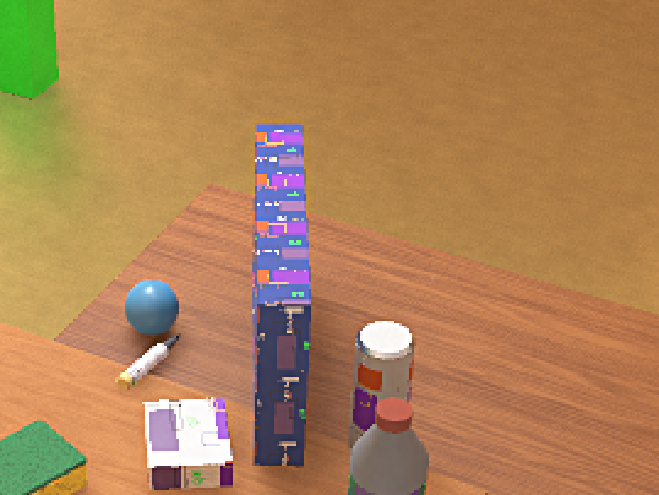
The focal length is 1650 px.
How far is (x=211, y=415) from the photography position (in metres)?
1.549

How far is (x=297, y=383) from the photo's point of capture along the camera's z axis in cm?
148.2

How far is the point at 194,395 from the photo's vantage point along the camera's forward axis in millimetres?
1617

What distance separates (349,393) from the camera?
5.361 ft

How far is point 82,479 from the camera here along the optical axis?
1.493 m

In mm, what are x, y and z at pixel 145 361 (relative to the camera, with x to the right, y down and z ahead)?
(-182, 113, 1634)

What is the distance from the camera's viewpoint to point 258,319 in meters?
1.438

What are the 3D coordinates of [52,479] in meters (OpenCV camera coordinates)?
(-0.248, 0.208, 1.463)

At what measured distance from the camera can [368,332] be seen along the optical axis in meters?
1.495

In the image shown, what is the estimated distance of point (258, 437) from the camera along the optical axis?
1.517 metres

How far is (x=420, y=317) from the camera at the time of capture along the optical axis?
1.740m
